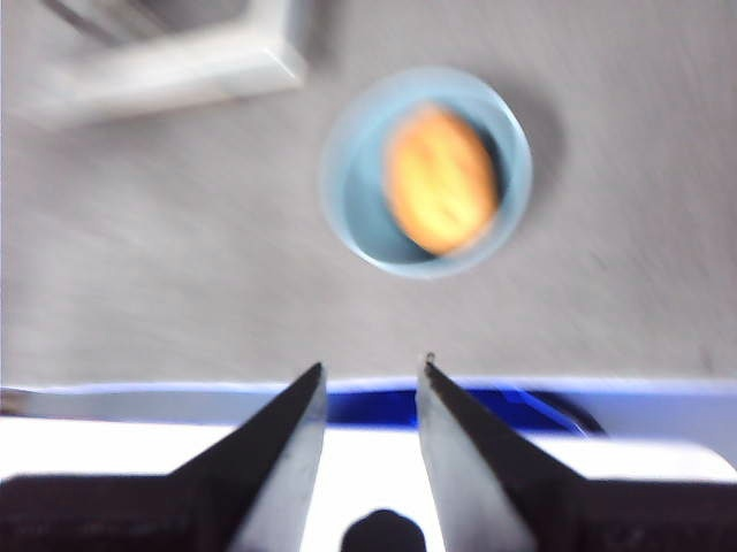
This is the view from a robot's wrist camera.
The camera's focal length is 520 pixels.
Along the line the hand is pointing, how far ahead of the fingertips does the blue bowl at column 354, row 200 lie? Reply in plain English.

Projected onto the approach axis, the distance from the fingertips to the blue bowl at column 354, row 200 comes to 8 inches.

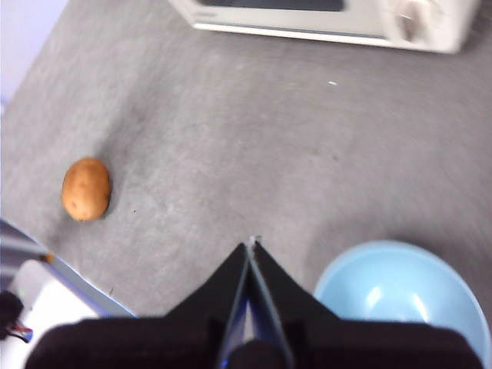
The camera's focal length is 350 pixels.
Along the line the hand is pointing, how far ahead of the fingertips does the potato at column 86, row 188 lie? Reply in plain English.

Projected onto the approach axis, the distance from the fingertips to the potato at column 86, row 188 comes to 13 inches.

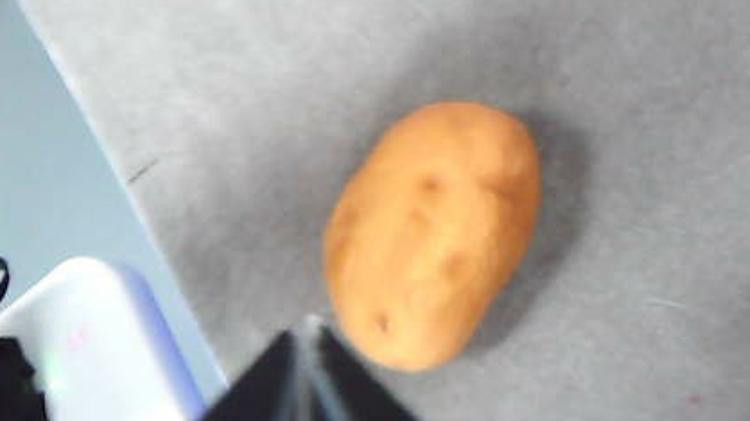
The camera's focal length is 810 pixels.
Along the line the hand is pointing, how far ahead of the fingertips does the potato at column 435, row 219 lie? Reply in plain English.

Projected onto the approach axis, the distance from the fingertips to the potato at column 435, row 219 comes to 4 inches.

